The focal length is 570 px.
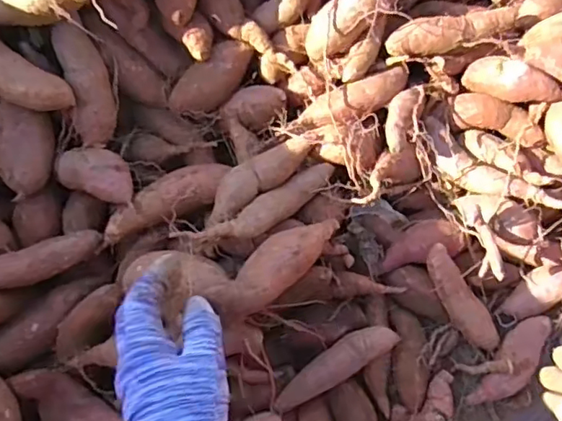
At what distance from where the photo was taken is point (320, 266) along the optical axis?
0.539m

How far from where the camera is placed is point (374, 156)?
0.553m

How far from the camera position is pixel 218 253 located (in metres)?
0.555

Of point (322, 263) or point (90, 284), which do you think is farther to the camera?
point (90, 284)

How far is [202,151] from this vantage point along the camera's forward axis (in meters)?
0.608

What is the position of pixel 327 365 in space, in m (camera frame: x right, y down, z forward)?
(0.045, 0.144, 0.534)

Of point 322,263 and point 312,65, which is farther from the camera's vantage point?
point 312,65

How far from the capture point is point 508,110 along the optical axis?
57.2 centimetres

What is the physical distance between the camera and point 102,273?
1.989 feet

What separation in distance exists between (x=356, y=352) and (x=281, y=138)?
21.3 cm

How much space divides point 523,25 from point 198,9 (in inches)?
13.79

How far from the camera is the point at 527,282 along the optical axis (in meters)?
0.544

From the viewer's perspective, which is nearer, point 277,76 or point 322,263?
point 322,263

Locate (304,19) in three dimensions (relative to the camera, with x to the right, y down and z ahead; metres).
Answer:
(0.026, -0.203, 0.595)

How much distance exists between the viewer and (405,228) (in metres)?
0.569

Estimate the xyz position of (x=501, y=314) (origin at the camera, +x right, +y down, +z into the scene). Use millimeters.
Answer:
(222, 105, 552)

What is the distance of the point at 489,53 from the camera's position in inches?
22.87

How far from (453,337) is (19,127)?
46.5 cm

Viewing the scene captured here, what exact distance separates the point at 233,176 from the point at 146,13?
201 millimetres

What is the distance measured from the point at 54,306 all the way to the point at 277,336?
22.0cm

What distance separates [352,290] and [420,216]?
0.385 feet
